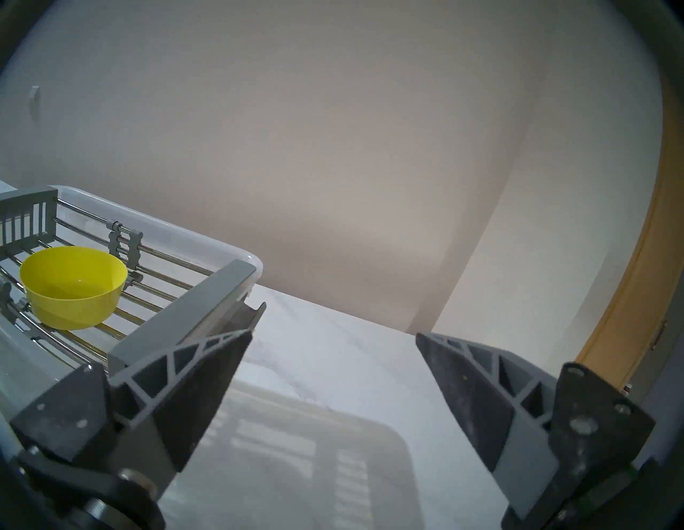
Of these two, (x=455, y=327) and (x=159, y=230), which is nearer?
(x=159, y=230)

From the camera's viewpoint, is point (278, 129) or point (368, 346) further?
point (278, 129)

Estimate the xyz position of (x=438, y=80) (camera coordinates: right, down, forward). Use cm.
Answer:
(36.9, -66.8, 87.4)

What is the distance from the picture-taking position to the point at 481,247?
105.8 centimetres

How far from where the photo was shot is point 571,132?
28.47 inches

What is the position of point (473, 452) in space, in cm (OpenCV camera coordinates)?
(26.8, 37.9, 45.1)

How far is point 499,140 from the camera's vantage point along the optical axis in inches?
37.46

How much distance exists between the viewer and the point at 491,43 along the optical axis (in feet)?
2.692

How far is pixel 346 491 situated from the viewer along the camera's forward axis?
0.319 meters

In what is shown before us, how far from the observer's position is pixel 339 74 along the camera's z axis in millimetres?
859

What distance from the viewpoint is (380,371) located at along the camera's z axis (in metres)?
0.619

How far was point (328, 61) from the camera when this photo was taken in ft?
2.761

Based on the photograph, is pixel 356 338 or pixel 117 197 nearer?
pixel 356 338

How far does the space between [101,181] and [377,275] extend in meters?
1.240

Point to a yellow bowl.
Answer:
(75, 286)

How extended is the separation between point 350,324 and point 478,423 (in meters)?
0.740

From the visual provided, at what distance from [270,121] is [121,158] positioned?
2.081 ft

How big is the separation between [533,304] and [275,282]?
94.2 cm
